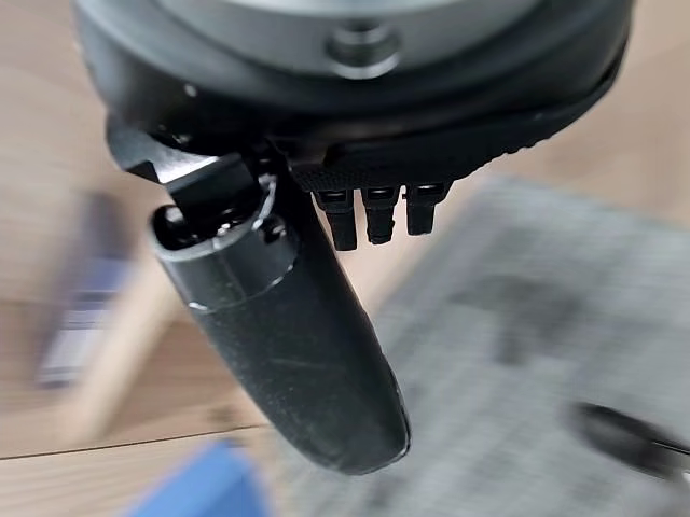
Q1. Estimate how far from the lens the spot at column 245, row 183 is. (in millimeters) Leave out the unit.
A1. 56

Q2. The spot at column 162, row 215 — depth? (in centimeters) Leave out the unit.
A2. 6

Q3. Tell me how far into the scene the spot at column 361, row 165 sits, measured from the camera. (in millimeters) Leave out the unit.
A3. 62

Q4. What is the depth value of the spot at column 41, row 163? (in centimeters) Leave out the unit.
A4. 52

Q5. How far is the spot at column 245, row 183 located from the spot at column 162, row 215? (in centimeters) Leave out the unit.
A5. 2

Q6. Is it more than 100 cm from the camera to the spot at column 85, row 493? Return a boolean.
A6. False

